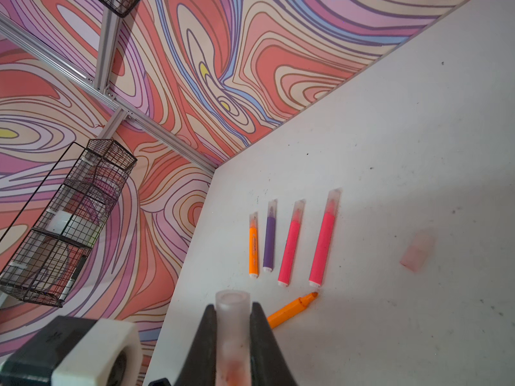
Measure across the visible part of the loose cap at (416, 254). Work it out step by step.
Physical size ≈ 4.3 cm
Endpoints: (408, 268), (431, 230)
Size in the image = √((431 - 408)² + (268 - 230)²) = 44 px
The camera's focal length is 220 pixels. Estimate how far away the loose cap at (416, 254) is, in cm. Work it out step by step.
Distance from the camera = focal length × physical size / size in the image = 220 × 4.3 / 44 = 21.5 cm
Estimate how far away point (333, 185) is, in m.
0.345
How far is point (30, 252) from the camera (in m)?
0.515
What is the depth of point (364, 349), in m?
0.219
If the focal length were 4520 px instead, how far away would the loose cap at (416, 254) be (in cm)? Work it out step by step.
Distance from the camera = focal length × physical size / size in the image = 4520 × 4.3 / 44 = 441.7 cm
